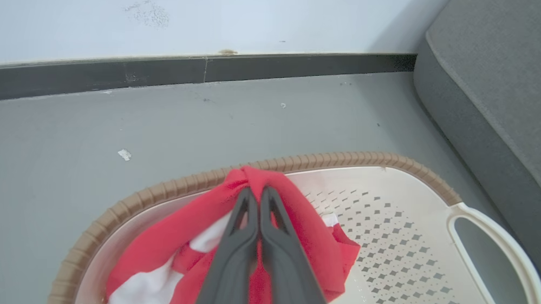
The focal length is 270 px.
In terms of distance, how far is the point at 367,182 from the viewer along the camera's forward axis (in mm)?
248

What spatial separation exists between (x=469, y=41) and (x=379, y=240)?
321 mm

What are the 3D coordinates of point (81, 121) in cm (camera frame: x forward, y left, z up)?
(31.8, 23.1, 3.7)

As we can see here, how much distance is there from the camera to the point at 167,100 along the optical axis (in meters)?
0.373

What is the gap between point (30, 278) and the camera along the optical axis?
0.745ft

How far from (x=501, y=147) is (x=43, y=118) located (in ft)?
1.963

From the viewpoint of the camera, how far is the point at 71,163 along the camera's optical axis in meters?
0.291

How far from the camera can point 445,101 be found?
0.431m

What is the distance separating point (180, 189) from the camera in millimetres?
164

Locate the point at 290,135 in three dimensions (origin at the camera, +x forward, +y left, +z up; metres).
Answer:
(0.413, -0.031, 0.025)

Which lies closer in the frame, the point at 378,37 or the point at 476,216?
the point at 476,216

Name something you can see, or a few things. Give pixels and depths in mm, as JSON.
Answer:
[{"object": "grey fabric sofa", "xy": [512, 105], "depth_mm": 348}]

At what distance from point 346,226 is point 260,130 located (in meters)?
0.182

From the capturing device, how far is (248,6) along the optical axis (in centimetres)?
33.5

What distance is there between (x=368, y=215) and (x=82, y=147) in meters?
0.330

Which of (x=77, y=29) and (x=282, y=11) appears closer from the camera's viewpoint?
(x=77, y=29)

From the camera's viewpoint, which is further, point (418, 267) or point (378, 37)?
point (378, 37)

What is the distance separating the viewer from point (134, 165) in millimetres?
313
